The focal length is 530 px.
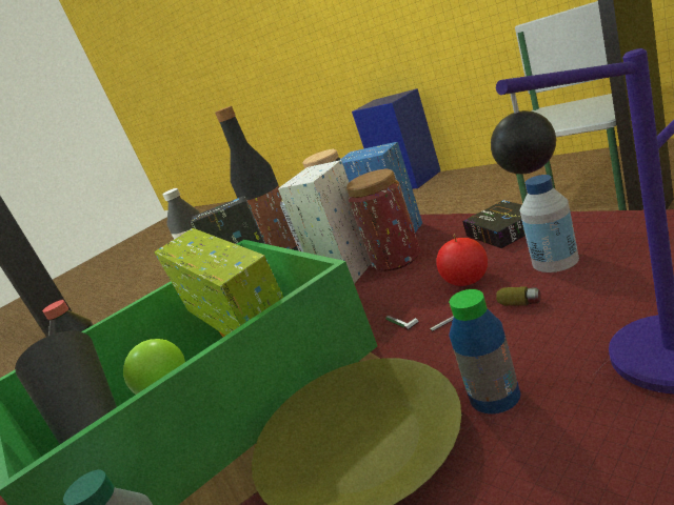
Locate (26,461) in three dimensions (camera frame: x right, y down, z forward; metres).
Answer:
(-0.326, 0.220, 0.561)

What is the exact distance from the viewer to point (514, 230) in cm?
76.9

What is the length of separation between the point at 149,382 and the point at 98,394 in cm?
5.0

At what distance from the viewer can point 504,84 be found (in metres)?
0.31

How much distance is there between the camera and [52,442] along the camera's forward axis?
68.1 cm

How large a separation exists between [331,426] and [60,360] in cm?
27.9

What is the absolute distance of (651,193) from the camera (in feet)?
1.34

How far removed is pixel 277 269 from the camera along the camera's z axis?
748mm

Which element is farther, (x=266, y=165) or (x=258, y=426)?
(x=266, y=165)

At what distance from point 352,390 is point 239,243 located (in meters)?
0.33

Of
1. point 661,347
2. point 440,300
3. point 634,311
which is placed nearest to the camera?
point 661,347

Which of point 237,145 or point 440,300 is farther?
point 237,145

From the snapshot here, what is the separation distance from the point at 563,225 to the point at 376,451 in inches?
13.97

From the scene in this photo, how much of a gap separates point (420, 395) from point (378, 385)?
0.05 meters

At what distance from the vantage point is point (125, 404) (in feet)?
1.59

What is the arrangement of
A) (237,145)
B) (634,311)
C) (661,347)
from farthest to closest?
(237,145), (634,311), (661,347)

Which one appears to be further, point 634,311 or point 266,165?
point 266,165

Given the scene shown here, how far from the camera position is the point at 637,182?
1.95 metres

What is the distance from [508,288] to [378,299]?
0.640ft

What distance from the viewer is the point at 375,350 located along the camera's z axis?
645 mm

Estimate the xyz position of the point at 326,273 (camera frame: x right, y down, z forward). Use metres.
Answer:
(-0.011, 0.023, 0.594)

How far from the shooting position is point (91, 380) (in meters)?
0.53

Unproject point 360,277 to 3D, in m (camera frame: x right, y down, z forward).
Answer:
(0.037, 0.039, 0.845)
